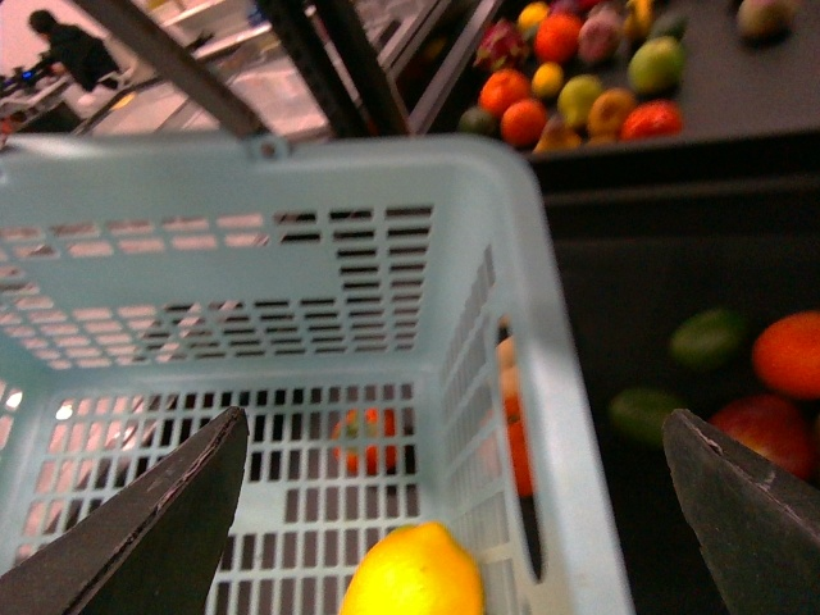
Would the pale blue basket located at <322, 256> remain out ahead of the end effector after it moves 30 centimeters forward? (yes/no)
No
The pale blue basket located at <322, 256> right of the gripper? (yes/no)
No
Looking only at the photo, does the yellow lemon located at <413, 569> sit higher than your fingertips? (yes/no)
No
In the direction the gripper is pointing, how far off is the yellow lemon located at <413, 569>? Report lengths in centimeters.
8.4 centimeters
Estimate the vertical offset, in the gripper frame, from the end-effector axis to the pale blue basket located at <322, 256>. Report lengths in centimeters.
5.0 centimeters down
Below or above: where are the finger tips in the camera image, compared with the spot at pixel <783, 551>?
Above
